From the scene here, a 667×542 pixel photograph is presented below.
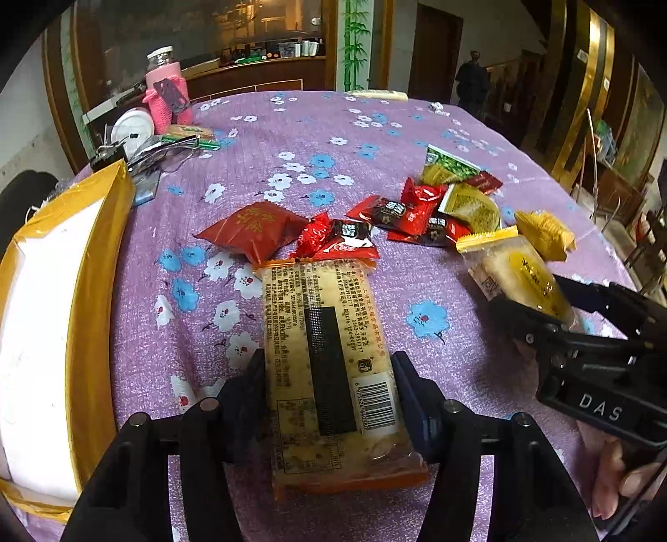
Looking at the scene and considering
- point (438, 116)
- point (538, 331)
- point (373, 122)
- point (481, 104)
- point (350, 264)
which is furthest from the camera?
point (481, 104)

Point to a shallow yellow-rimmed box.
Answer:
(96,267)

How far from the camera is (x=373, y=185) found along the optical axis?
22.2cm

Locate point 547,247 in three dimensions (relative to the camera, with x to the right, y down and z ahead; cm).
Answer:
(19.6, -3.6, 16.5)

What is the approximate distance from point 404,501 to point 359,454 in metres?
0.04

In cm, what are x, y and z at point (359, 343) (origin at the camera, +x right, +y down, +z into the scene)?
(1.3, 2.4, 11.0)

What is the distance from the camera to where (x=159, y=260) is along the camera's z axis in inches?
5.32

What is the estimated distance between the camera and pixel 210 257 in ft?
0.54

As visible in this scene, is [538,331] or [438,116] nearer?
[538,331]

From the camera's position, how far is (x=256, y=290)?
145 mm

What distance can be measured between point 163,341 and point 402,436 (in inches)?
4.53

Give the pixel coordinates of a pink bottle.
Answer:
(166, 91)

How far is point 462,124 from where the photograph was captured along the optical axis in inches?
15.20

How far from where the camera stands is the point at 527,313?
0.333 ft

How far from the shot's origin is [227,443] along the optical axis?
6.2cm

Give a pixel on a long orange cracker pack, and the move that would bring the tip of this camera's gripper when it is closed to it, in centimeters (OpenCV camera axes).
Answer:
(325, 346), offset (-0.2, -0.9, -2.2)

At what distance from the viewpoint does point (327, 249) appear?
146mm

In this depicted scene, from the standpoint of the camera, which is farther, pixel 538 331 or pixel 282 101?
pixel 282 101

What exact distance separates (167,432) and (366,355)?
8.3 cm

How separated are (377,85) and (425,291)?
4.108 feet
